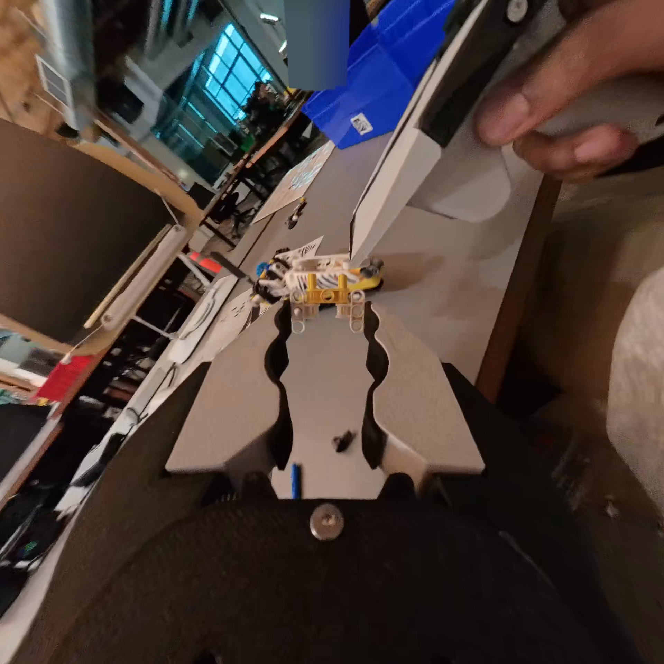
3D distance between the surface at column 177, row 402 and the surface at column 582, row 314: 253mm
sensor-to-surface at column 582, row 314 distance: 197mm
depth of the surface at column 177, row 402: 78mm
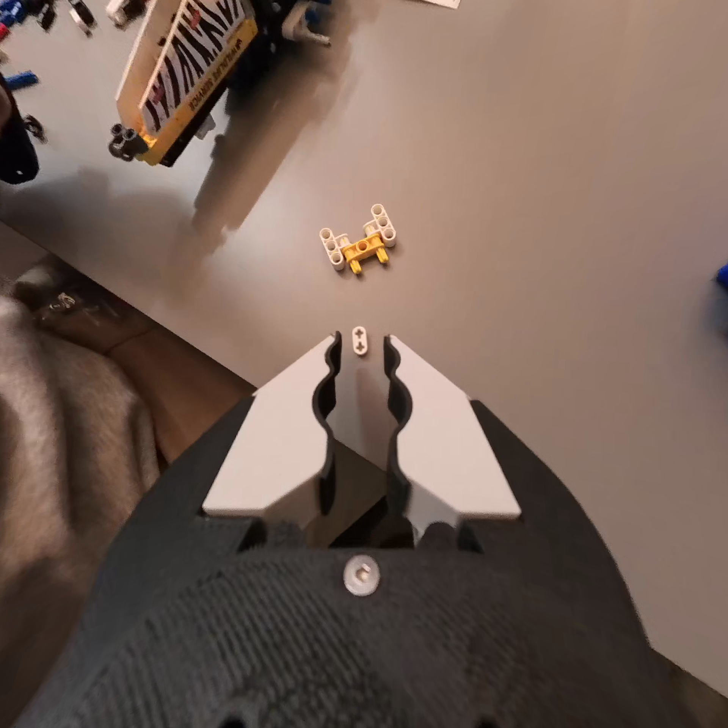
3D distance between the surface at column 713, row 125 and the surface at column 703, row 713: 286mm
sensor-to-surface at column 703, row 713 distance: 134mm
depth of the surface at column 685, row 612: 137mm
